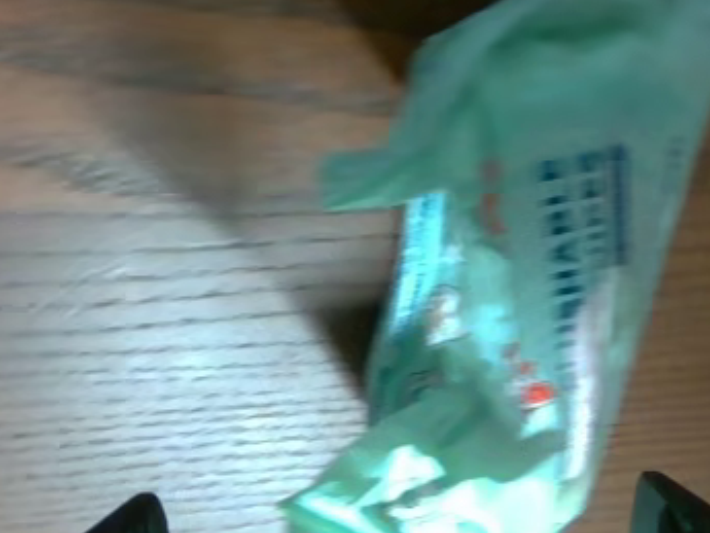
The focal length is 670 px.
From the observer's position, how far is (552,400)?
100 mm

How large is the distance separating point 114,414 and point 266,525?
0.05m

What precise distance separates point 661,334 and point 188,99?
0.12 metres

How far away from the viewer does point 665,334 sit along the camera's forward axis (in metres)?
0.15

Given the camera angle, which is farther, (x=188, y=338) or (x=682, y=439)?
(x=682, y=439)

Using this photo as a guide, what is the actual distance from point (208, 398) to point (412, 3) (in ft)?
0.30

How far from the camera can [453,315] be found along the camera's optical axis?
127 mm

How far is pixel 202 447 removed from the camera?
0.499 feet

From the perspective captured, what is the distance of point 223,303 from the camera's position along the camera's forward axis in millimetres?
138

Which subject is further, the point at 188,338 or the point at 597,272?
the point at 188,338

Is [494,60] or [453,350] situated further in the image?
[453,350]

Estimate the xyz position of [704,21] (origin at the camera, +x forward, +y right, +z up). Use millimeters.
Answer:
(102, 54, 38)

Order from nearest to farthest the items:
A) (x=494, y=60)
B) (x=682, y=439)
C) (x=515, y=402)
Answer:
(x=494, y=60), (x=515, y=402), (x=682, y=439)

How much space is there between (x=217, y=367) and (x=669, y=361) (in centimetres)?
10.6

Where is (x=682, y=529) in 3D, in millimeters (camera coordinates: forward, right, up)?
(74, 38, -31)

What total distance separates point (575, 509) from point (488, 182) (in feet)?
0.20

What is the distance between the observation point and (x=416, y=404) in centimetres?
12.7

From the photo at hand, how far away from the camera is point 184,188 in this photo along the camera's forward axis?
0.421ft

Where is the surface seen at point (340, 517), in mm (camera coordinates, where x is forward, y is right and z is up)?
(116, -2, -44)

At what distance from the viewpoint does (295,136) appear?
127 mm

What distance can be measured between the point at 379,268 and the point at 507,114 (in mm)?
57

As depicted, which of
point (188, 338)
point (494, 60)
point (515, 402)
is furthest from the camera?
point (188, 338)

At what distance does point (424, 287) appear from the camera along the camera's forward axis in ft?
0.43
